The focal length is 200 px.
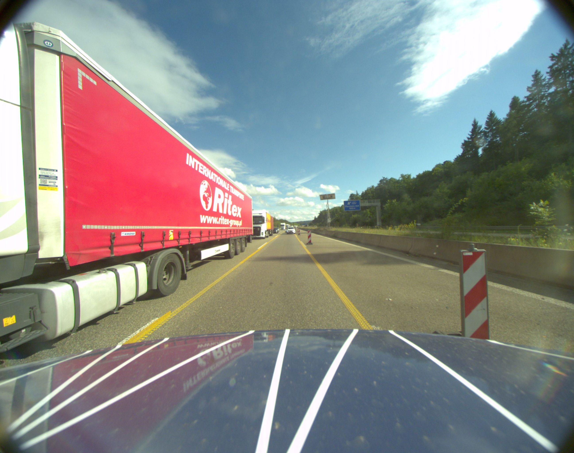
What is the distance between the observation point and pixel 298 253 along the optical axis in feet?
40.7

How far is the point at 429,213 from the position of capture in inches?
1685

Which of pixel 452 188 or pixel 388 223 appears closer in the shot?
pixel 452 188

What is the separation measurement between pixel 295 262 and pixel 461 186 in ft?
166

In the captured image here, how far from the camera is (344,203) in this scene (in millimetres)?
59276

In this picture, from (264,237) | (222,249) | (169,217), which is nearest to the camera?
(169,217)

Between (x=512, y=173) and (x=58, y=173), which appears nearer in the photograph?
(x=58, y=173)

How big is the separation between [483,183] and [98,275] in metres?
46.1

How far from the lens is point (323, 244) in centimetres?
1700

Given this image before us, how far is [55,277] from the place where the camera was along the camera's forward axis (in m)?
2.45

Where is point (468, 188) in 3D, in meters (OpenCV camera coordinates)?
(37.18, -8.40, 41.60)

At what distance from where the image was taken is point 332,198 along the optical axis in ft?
121

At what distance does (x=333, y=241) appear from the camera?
20.4 metres

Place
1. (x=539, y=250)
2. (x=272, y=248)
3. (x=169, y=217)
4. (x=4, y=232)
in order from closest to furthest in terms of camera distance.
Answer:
(x=4, y=232), (x=169, y=217), (x=539, y=250), (x=272, y=248)

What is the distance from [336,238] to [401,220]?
114 feet

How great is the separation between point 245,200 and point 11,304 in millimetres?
11281

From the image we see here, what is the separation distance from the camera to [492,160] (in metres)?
68.0

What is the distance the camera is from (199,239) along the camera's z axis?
20.4 ft

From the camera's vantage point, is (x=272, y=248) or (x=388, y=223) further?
(x=388, y=223)

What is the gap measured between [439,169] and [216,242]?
3801 inches

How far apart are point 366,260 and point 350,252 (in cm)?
238

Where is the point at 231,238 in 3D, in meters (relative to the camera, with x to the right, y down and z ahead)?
(-2.81, 0.49, 10.04)

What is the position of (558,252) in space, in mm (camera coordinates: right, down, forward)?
(6539, 567, 4871)
